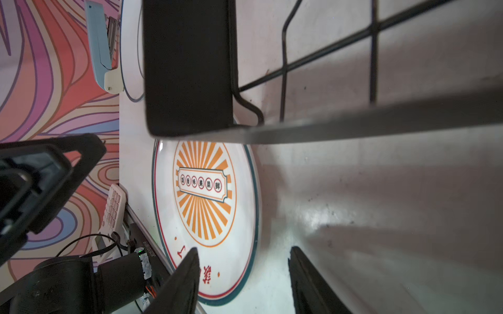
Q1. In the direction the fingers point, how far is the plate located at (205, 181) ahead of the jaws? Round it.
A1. 3 inches

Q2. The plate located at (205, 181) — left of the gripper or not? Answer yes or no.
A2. Yes

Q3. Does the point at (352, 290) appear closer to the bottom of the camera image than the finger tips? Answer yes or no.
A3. Yes

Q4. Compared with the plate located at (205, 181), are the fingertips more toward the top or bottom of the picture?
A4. Bottom

